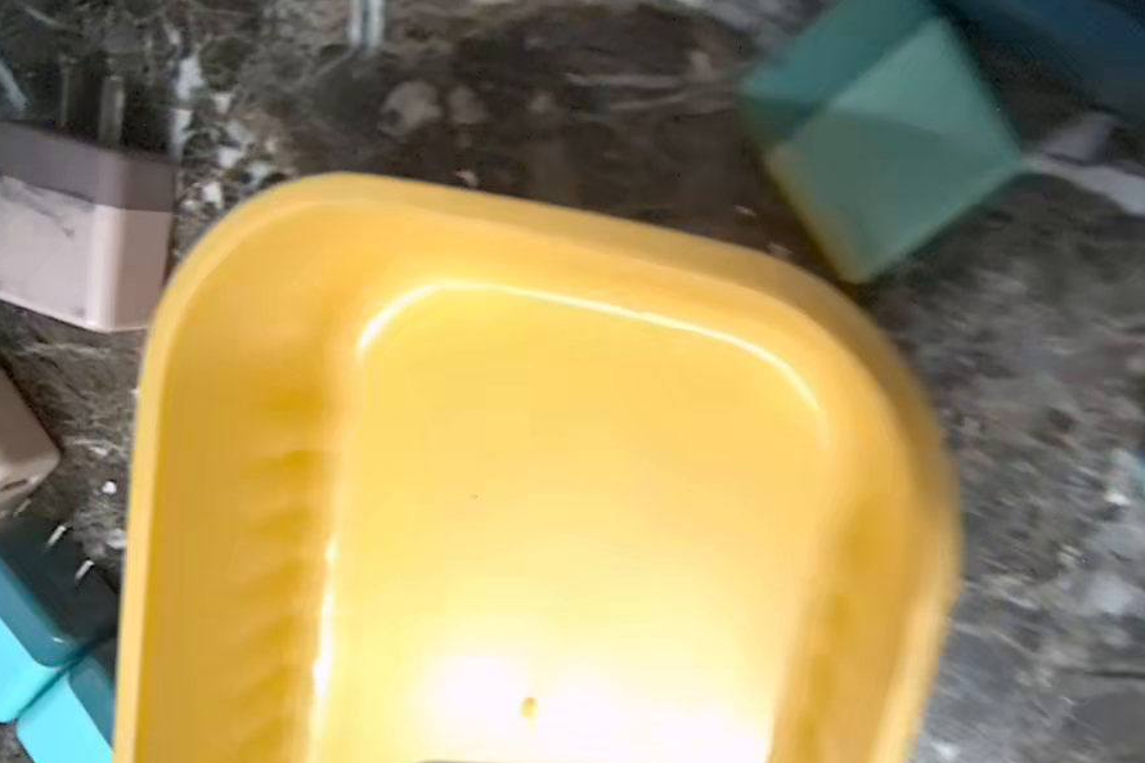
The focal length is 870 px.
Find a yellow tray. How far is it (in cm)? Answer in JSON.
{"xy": [547, 485], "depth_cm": 23.1}
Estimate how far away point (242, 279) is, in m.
0.186
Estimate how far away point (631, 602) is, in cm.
23.0
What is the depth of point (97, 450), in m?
0.271
